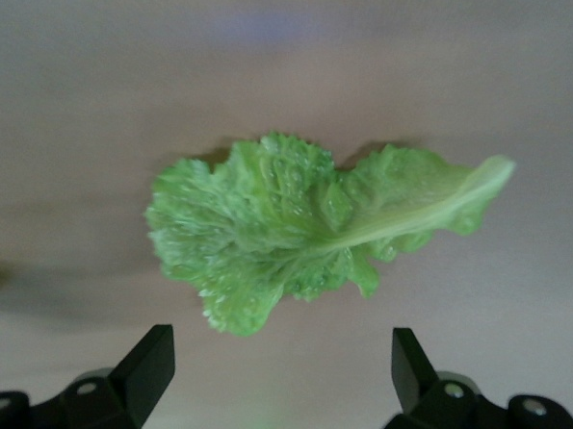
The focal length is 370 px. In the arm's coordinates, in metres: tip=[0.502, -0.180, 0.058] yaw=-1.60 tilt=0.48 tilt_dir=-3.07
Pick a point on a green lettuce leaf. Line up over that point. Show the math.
Green lettuce leaf: at (271, 226)
Where the gripper would land: (285, 268)
Error right in the image ≈ -0.006 m
Error up in the image ≈ 0.028 m
Image right, in the arm's axes = (cos(yaw), sin(yaw)) = (cos(-1.60), sin(-1.60)) = (-0.029, -1.000)
Image up, in the arm's axes = (-sin(yaw), cos(yaw)) = (1.000, -0.029)
Move = error right × image right + error up × image up = -0.006 × (-0.029, -1.000) + 0.028 × (1.000, -0.029) = (0.028, 0.005) m
Target = tip + move = (0.502, -0.180) + (0.028, 0.005) = (0.530, -0.175) m
Distance to move = √(0.028² + 0.005²) = 0.028 m
Lined up before the move (within 0.02 m)? 0.028 ≥ 0.02, so no
